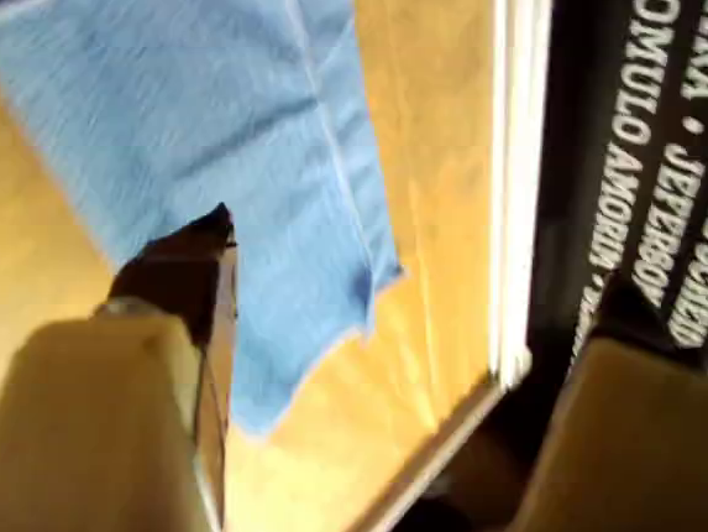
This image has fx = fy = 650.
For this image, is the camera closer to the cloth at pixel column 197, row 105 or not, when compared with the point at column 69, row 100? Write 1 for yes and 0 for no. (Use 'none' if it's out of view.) 0
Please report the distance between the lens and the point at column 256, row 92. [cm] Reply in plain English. I'd say 30.7 cm.
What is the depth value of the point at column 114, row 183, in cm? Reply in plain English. Looks like 26.6 cm.
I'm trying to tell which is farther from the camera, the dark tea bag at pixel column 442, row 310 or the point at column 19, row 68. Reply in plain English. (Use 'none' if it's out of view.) none
